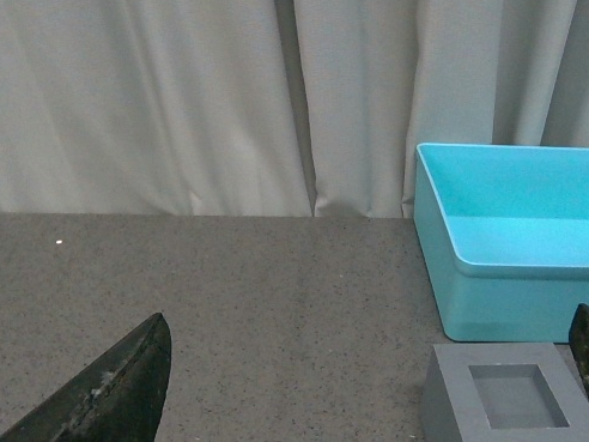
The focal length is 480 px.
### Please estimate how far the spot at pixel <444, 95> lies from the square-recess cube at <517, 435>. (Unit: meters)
That's roughly 0.386 meters.

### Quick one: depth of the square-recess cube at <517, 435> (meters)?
Somewhere near 0.273 meters.

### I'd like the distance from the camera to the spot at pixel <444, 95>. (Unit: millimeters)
About 544 millimeters.

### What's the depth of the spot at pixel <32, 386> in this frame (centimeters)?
The depth is 41.5 centimeters.

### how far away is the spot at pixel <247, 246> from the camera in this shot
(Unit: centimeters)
Roughly 58.6 centimeters from the viewpoint.

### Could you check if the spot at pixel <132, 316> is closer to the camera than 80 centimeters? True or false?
true

